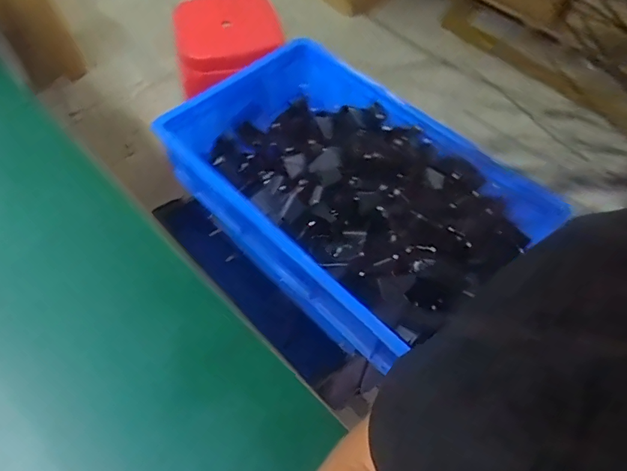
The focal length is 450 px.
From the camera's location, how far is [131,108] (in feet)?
5.116

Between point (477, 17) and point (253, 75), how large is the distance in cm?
171.1

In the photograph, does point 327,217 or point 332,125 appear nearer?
point 327,217

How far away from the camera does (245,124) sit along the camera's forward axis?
0.949 m

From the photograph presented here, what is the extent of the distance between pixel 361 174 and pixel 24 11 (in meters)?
1.152

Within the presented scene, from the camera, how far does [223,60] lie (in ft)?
3.914

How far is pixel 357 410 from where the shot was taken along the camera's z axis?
107.7 cm

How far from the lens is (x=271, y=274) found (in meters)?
0.862

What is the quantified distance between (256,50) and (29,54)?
2.461 ft

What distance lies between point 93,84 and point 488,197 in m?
1.344

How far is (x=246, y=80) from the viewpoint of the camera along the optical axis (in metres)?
0.936

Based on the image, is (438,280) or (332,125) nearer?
(438,280)

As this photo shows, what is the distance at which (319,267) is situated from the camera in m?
0.672

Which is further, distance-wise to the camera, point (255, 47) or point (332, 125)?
point (255, 47)

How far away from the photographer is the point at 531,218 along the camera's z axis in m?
0.747

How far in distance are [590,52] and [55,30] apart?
157.5 cm

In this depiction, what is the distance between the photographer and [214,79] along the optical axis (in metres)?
1.204

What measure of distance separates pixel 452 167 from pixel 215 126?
0.468 meters

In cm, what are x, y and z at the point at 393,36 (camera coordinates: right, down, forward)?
(39.7, -98.2, 224.7)

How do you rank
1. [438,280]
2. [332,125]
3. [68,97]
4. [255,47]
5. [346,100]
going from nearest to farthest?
1. [438,280]
2. [332,125]
3. [346,100]
4. [255,47]
5. [68,97]

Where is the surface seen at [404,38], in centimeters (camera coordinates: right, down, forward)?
(44.0, -95.0, 219.3)

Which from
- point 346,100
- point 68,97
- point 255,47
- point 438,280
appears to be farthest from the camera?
point 68,97

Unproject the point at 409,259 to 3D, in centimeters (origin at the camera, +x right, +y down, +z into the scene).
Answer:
(14.8, 3.7, 69.8)
